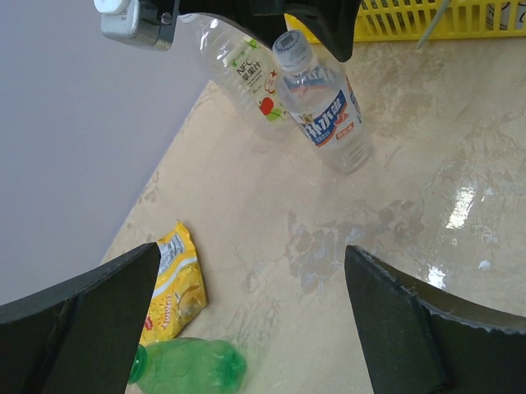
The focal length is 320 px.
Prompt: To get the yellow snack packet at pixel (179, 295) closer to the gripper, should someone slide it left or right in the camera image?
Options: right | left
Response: right

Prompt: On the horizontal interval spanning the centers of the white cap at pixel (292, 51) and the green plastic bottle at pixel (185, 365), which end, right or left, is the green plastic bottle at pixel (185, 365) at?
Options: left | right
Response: left

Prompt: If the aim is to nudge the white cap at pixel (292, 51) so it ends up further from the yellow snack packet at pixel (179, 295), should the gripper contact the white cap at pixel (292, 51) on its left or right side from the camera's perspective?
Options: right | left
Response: left

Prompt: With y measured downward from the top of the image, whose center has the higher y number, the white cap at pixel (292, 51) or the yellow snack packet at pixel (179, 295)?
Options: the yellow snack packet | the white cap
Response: the yellow snack packet

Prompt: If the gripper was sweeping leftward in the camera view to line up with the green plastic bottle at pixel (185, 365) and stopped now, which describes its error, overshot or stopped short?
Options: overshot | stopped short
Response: stopped short

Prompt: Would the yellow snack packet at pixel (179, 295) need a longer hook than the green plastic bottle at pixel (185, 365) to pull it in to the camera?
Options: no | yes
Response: yes

